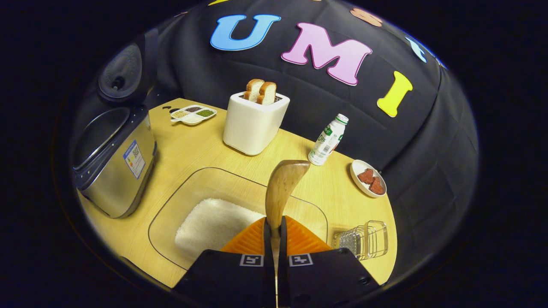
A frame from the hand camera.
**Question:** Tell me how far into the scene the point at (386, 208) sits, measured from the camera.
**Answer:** I'd estimate 14.3 in.

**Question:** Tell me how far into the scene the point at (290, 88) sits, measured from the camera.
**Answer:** I'd estimate 21.4 in.

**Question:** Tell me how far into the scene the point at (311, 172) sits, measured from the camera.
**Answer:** I'd estimate 16.3 in.

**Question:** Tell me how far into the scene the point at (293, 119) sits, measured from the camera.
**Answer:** I'd estimate 25.3 in.

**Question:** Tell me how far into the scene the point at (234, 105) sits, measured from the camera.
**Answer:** I'd estimate 11.5 in.

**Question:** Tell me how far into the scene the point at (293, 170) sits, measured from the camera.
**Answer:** I'd estimate 4.2 in.

